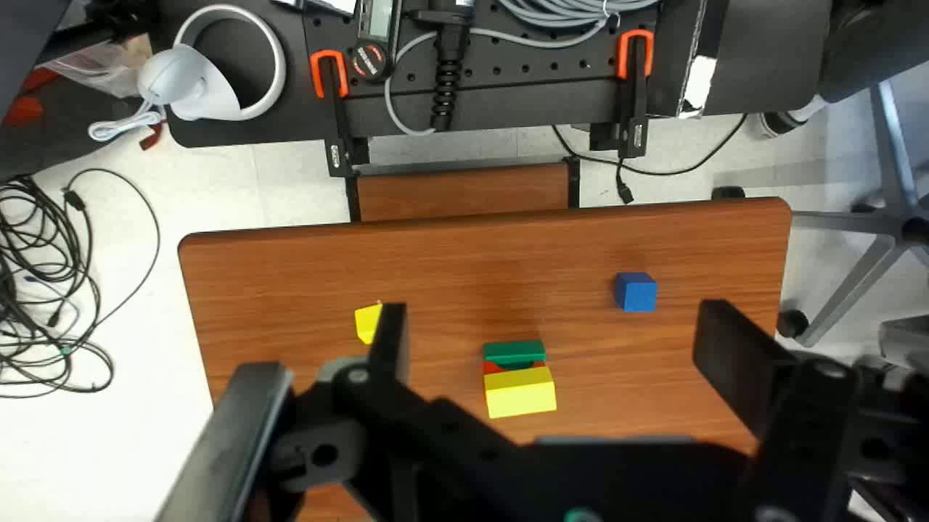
Vertical direction in the photo, the blue cube at 636,287 to the yellow block at 520,388: down.
In order to be centred horizontally, the blue cube at 636,287 would have to be shifted to the left.
